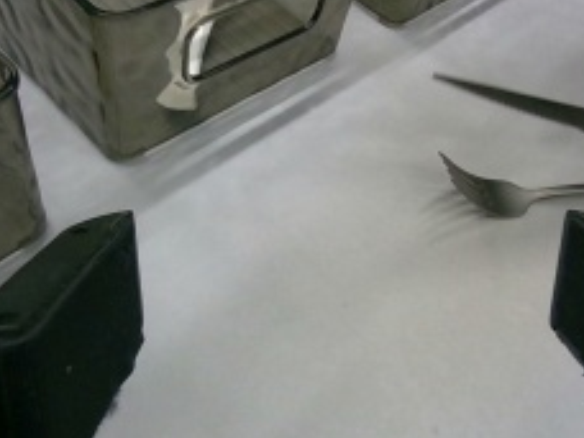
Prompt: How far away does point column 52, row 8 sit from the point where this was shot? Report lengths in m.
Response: 0.201

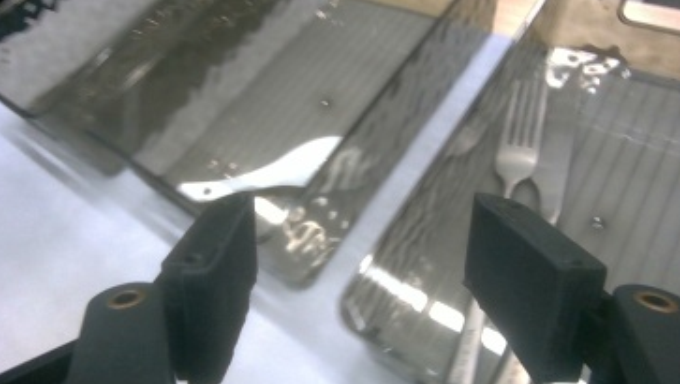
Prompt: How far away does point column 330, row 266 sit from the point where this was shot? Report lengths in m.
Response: 0.247

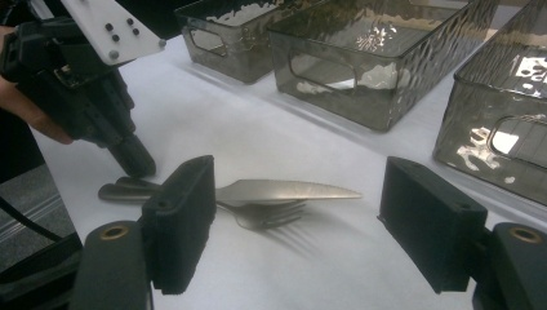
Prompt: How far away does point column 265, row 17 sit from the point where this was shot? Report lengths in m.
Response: 0.336

